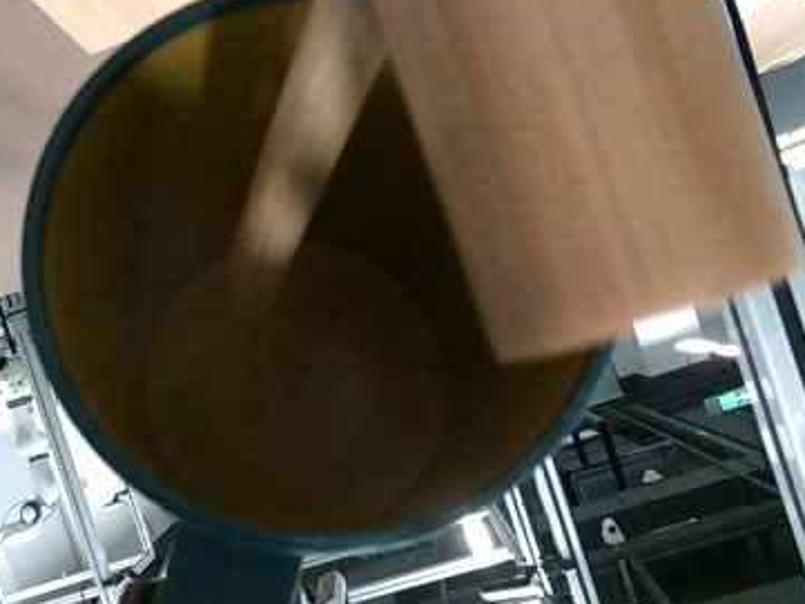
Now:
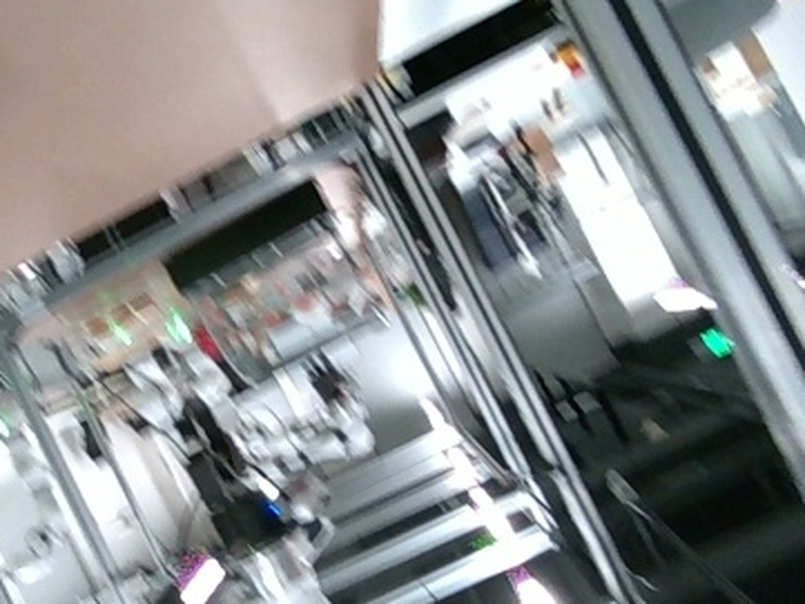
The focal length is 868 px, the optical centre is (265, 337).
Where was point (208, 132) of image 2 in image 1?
hidden
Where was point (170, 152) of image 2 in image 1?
hidden
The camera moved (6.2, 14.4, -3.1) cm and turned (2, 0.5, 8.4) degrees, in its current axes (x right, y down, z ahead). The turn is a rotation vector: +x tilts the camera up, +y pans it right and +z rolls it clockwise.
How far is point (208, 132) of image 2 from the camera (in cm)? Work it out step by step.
In image 1: hidden, so can't triangulate
Depth ≈ 155.7 cm
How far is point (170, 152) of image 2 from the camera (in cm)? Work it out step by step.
In image 1: hidden, so can't triangulate
Depth ≈ 155.9 cm
